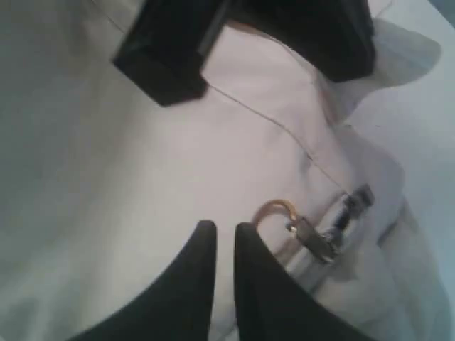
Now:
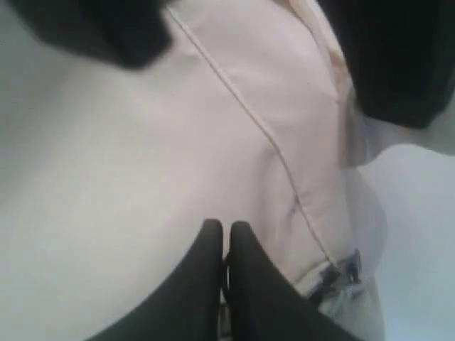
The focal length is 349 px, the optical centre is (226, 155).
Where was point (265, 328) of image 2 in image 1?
on the gripper
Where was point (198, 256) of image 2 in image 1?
on the gripper
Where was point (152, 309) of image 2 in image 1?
on the gripper
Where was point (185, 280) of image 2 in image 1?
on the gripper
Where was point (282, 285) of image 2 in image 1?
on the gripper
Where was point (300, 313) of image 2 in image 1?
on the gripper
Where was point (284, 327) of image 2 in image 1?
on the gripper
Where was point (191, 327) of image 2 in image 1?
on the gripper
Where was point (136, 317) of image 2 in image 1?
on the gripper
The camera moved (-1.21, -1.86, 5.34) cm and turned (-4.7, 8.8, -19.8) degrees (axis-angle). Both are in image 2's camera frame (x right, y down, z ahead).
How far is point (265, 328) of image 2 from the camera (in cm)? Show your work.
In image 1: it moves with the camera, so can't triangulate
Depth by eye ~ 6.2 cm
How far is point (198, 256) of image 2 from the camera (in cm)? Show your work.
In image 1: it moves with the camera, so can't triangulate
Depth by eye ~ 9.1 cm
